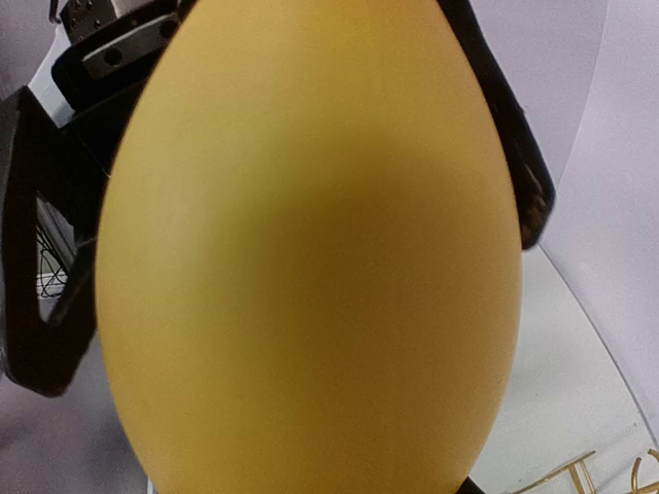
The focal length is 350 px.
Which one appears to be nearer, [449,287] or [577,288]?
[449,287]

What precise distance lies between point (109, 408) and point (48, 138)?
1.860 ft

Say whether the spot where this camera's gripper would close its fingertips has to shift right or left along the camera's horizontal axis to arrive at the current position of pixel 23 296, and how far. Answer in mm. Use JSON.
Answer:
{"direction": "left", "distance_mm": 61}

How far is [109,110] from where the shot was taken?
0.092 meters

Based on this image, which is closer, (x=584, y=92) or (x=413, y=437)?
(x=413, y=437)

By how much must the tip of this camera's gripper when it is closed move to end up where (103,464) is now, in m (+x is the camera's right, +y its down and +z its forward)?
(-0.334, 0.280, 0.306)

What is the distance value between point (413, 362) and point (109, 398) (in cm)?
61.8

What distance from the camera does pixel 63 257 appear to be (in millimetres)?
583

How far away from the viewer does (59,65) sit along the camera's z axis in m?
0.079

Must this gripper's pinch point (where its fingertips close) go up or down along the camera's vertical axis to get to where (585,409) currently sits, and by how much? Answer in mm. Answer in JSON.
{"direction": "down", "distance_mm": 224}

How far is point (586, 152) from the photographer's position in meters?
0.564

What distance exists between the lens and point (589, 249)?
59.3 centimetres

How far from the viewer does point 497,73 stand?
0.168 ft

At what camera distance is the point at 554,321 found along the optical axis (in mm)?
586

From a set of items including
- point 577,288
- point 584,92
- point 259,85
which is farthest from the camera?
point 577,288

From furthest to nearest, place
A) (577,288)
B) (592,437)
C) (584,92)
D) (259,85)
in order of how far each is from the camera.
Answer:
(577,288) > (584,92) > (592,437) > (259,85)

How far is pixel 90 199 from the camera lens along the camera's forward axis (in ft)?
0.305

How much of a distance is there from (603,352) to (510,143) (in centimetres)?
73.3

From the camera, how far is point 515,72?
489 millimetres

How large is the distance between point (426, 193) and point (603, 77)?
73.1cm

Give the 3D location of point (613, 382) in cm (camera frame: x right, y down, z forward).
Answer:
(53.9, 25.0, 46.9)

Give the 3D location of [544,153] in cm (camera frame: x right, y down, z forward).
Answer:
(45.3, -19.2, 60.9)

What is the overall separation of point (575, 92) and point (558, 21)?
15.2 centimetres

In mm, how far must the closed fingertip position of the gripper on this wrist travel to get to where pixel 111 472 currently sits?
520

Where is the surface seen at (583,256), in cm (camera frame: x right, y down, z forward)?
(55.7, 2.0, 61.5)

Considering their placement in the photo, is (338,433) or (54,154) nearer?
(338,433)
